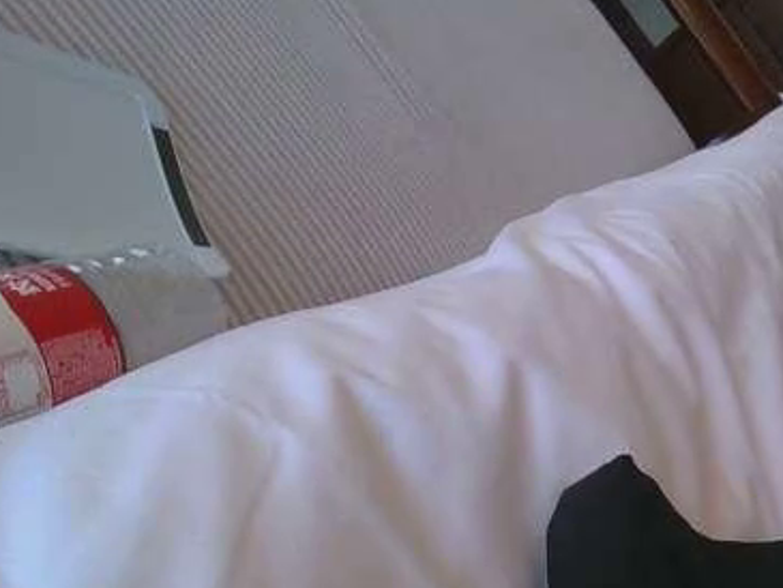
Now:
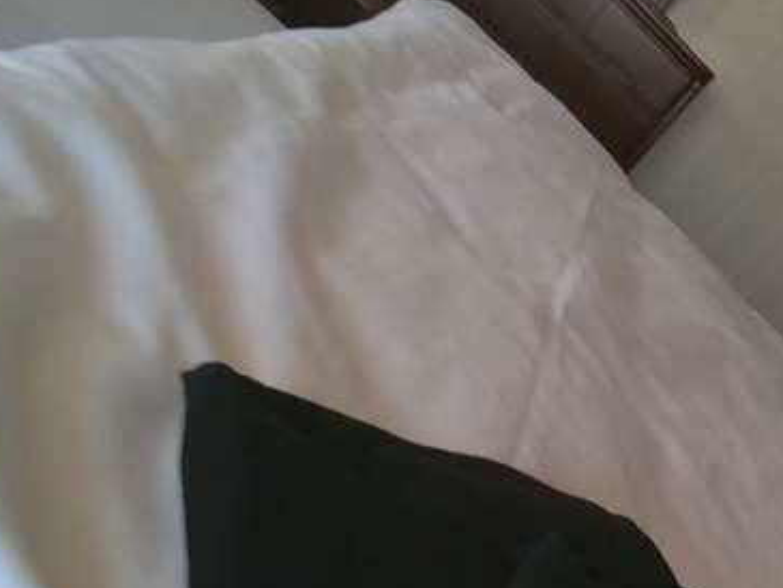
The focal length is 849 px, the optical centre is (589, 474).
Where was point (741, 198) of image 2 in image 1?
out of view
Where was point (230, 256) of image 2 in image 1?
[763, 423]
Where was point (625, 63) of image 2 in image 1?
out of view
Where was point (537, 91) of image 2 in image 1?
out of view
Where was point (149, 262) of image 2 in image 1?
[737, 436]
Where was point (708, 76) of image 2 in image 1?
out of view
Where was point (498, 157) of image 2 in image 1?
out of view
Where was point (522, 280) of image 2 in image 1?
out of view
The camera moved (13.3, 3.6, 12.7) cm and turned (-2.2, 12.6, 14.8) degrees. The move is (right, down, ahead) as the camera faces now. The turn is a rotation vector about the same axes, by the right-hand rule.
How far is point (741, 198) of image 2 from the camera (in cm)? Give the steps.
Same point in image 1: out of view, so can't triangulate
Depth by eye ≈ 340.0 cm
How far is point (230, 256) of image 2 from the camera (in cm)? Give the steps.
Same point in image 1: (763, 423)
Lens distortion: small
With the camera's turn undone = (763, 423) rotated by (2.2, -12.6, -14.8) degrees = (554, 373)
Shift in x = 554 - 230 = 324 px
Pixels from centre = 554 - 589 = -35 px
Depth = (focal length × move right - pixels from centre × move ahead) / shift = (849 × 13.3 - (-35) × 12.7) / 324 = (11291.7 - (-444.5)) / 324 = 11736.2 / 324 = 36.2 cm
